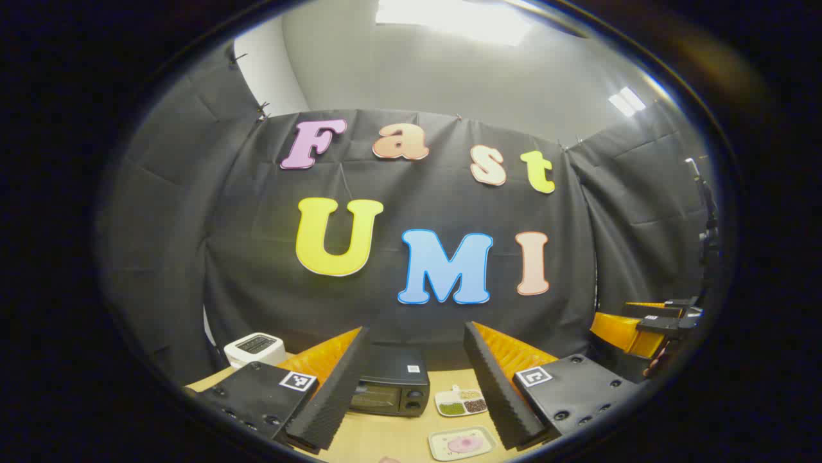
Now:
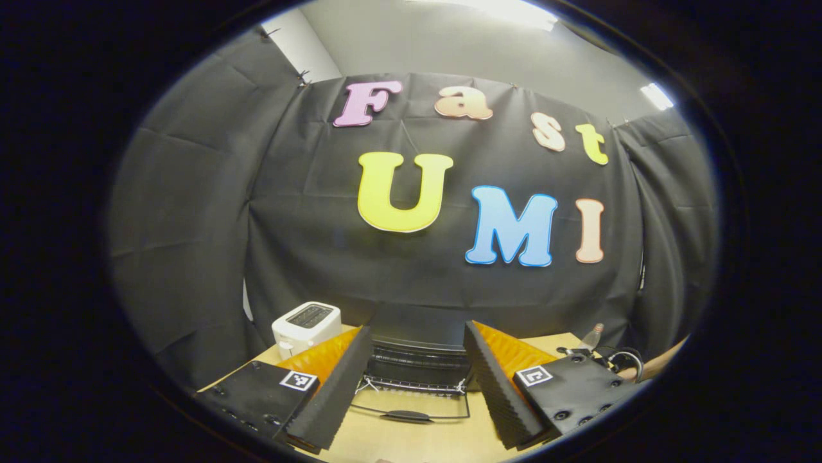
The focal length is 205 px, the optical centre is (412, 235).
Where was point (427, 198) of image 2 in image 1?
[357, 244]
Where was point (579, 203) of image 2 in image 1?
[519, 237]
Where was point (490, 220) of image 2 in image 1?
[421, 263]
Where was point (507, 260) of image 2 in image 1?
[441, 299]
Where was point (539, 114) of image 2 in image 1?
[480, 146]
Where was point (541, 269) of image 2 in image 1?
[479, 306]
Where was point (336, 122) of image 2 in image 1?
[283, 164]
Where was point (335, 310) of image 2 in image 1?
[278, 341]
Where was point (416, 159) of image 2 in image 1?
[349, 205]
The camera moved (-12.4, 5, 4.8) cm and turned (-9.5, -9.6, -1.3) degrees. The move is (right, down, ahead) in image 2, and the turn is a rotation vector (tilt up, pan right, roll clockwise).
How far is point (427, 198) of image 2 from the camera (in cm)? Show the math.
In image 1: (357, 244)
Lens distortion: small
Corrected for the turn = (357, 244) rotated by (9.5, 9.6, 1.3) degrees = (393, 209)
Disparity in x = 393 - 427 = -34 px
Pixels from centre = 393 - 412 = -19 px
Depth = (focal length * move right - pixels from centre * move ahead) / disparity = (205 * (-12.4) - (-19) * 4.8) / (-34) = (-2542 - (-91.2)) / (-34) = -2450.8 / (-34) = 72.1 cm
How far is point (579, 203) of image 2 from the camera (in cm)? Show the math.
In image 1: (519, 237)
Lens distortion: too large to triangulate
Depth: about 65.2 cm
